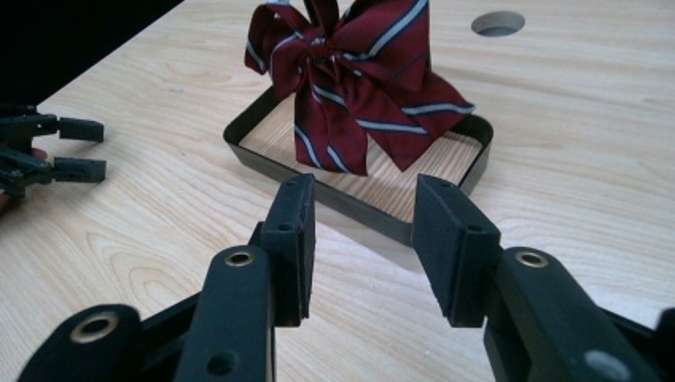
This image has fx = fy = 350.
camera to the point at (500, 325) distance pls Answer: 0.070 m
Estimate how far from the lens the point at (161, 303) is. Answer: 0.241 m
What's the distance between the point at (161, 303) and the point at (602, 134)? Answer: 0.328 m
Can you tell me whether the point at (366, 241) or the point at (72, 206) is closer to the camera? Answer: the point at (366, 241)
Find the distance between the point at (366, 241) and the point at (500, 325). Answer: 0.162 m
What's the as-the-crow-flies distance from the point at (347, 144) to the point at (417, 301)? Answer: 0.114 m
What distance separates the point at (417, 301) from the camera? Answer: 0.200 m
Say whether the point at (347, 144) is located less than 0.5 m from the camera that shot this. Answer yes or no. Answer: yes
